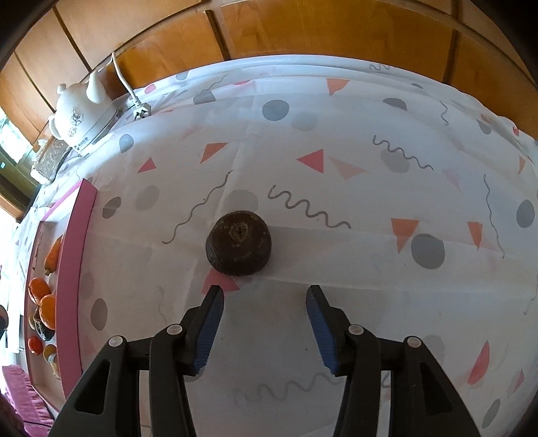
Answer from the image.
<question>For my lab report, what is the width of the dark brown fruit at pixel (238, 243) (m)? Round it.</question>
<answer>0.04m.</answer>
